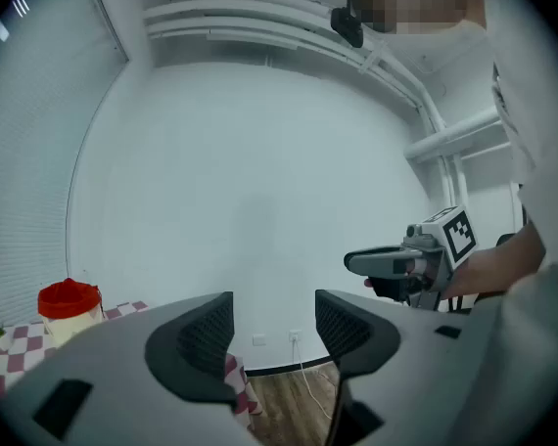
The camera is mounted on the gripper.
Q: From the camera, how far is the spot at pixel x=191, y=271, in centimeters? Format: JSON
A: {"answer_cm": 68.1}
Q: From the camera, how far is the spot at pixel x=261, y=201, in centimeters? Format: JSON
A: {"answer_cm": 79.5}
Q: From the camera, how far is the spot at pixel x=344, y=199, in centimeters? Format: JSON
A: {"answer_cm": 89.9}
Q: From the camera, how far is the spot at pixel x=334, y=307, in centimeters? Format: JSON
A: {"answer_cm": 7.0}
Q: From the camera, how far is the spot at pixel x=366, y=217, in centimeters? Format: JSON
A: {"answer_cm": 91.9}
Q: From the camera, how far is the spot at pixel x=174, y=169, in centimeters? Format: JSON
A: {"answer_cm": 72.7}
